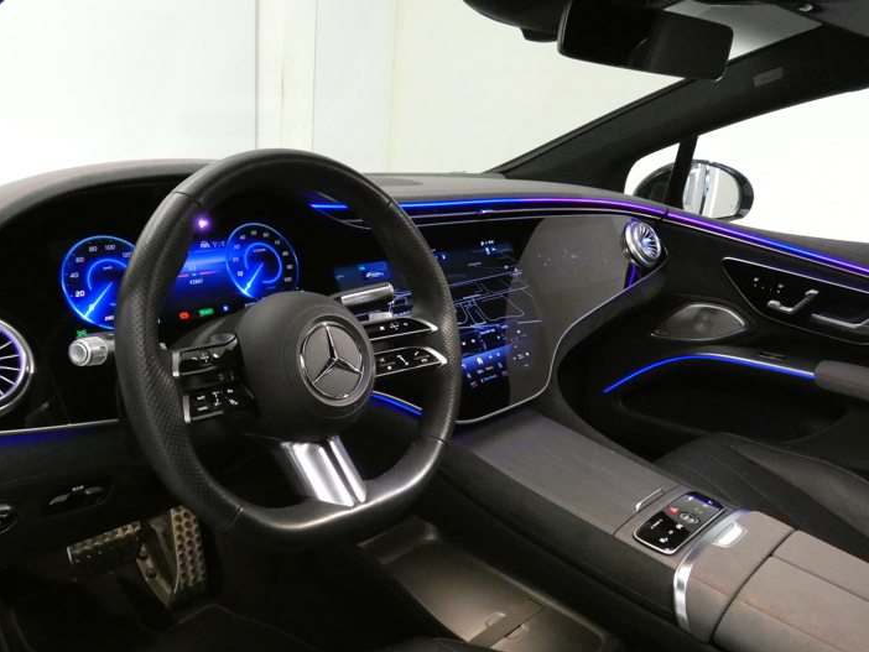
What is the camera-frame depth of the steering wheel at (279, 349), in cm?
66.5
